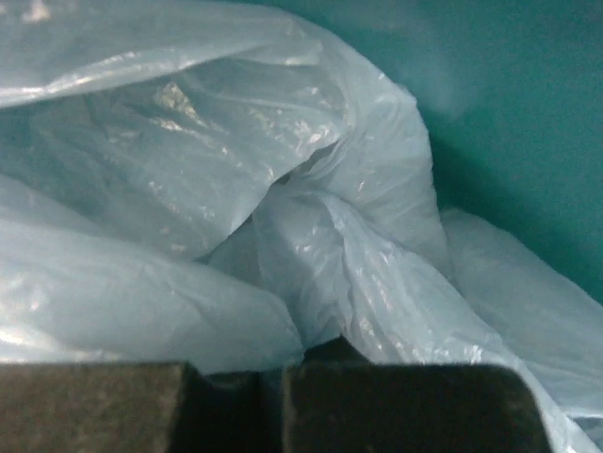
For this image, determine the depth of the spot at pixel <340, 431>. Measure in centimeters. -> Close to 3.0cm.
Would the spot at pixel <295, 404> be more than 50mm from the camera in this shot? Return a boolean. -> false
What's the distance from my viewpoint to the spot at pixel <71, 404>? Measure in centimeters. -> Its depth is about 3.1cm.
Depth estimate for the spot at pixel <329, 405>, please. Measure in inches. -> About 1.2in from the camera.
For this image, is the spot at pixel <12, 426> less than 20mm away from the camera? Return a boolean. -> false
